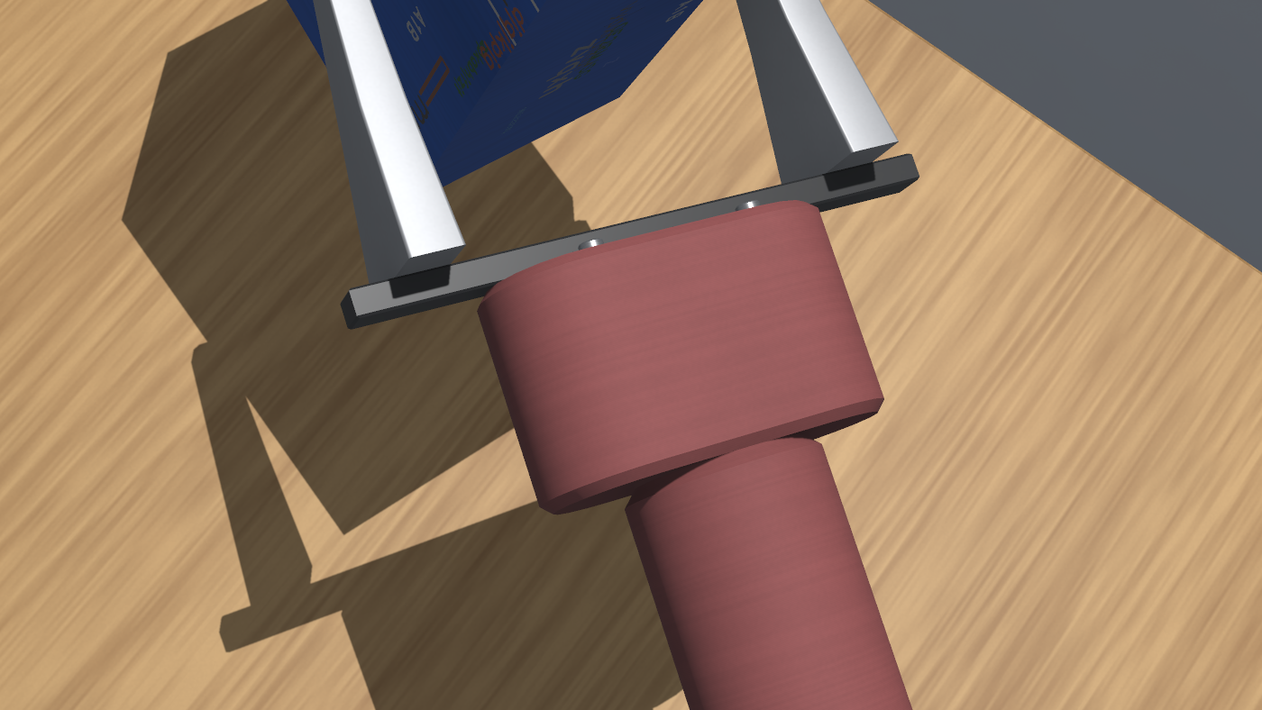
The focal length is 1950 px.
* **camera distance point <1045, 417> minus point <344, 15>:** 0.146 m
* **estimated depth of point <1218, 52>:** 0.846 m
* **nearer the camera, point <165, 322> or point <730, 707>:** Point <730, 707>
* **point <849, 412> camera distance:** 0.376 m
